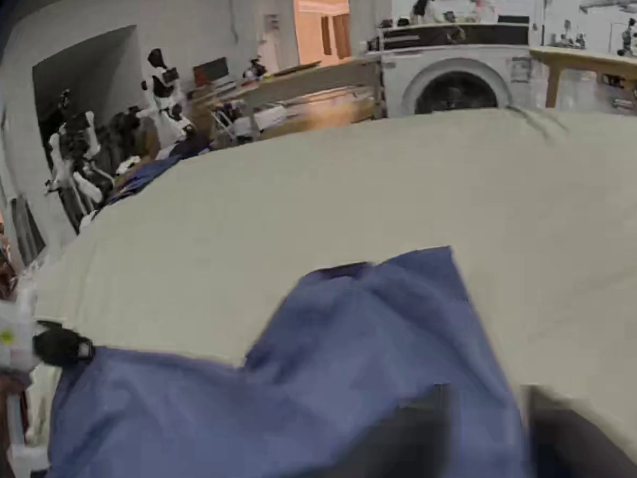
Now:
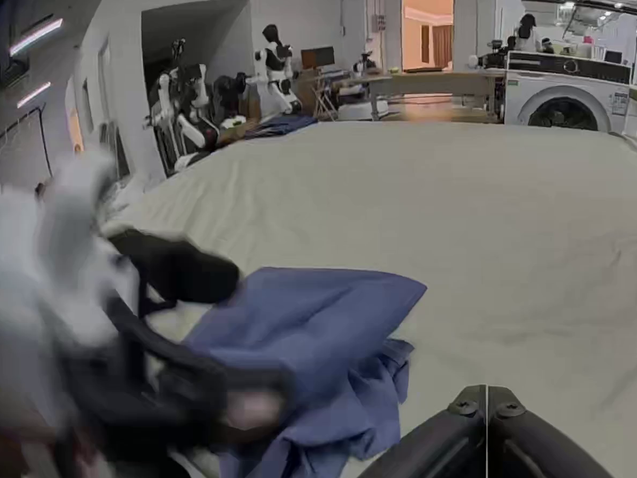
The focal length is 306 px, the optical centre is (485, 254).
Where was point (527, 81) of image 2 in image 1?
[406, 61]
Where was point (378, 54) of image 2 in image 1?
[271, 56]
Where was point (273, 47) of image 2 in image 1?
[159, 72]
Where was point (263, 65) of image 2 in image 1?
[151, 95]
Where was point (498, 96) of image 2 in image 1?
[382, 82]
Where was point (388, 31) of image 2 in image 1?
[282, 30]
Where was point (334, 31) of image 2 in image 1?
[226, 41]
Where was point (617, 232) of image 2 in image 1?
[489, 322]
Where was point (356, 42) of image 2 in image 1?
[249, 47]
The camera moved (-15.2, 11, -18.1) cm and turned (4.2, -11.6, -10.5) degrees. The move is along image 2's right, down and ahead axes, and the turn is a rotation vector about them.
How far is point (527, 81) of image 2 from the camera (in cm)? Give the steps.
Same point in image 1: (406, 61)
Lens distortion: too large to triangulate
Estimated depth ≈ 127.8 cm
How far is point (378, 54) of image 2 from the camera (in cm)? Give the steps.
Same point in image 1: (271, 56)
Lens distortion: too large to triangulate
Estimated depth ≈ 518.2 cm
